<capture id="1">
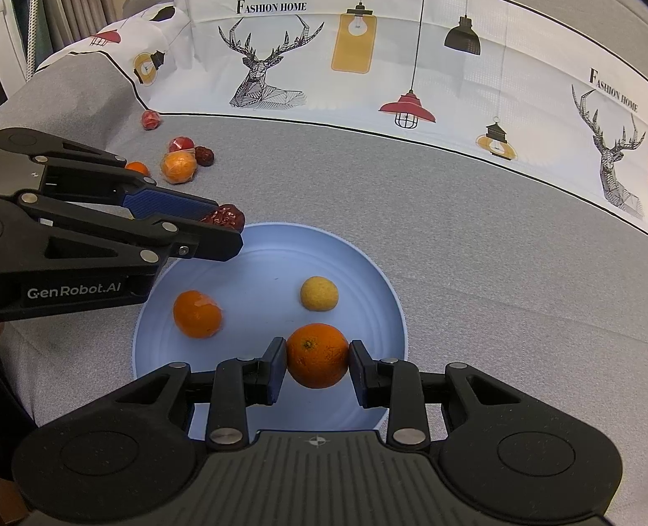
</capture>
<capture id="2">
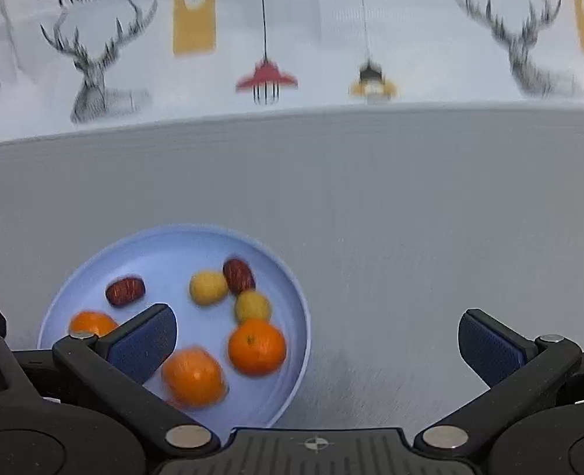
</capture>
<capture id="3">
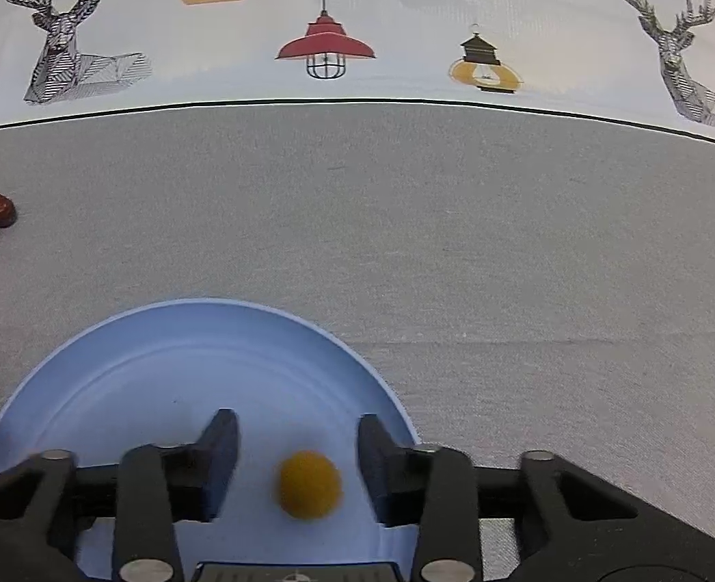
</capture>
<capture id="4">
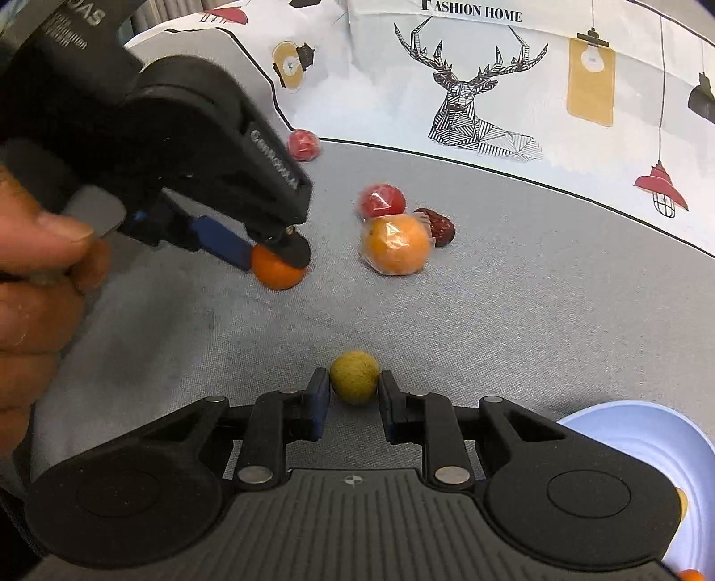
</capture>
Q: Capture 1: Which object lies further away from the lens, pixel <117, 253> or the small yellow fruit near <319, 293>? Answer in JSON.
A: {"result": "small yellow fruit near <319, 293>"}
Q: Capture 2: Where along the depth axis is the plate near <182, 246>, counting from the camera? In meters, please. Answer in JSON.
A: {"result_m": 0.350}
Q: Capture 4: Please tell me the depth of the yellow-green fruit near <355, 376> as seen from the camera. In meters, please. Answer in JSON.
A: {"result_m": 0.147}
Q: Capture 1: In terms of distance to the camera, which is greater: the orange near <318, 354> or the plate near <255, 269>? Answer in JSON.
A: {"result": "plate"}
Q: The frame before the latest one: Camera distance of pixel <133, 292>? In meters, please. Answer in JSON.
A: {"result_m": 0.267}
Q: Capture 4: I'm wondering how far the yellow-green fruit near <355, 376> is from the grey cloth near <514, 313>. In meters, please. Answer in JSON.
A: {"result_m": 0.112}
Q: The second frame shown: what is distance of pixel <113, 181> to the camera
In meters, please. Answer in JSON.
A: {"result_m": 0.441}
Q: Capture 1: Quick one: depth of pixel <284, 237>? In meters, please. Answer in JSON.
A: {"result_m": 0.263}
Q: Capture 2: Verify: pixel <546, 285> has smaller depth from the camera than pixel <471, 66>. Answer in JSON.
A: {"result": true}
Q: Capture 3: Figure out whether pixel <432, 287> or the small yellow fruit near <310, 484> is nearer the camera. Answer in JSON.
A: {"result": "small yellow fruit near <310, 484>"}
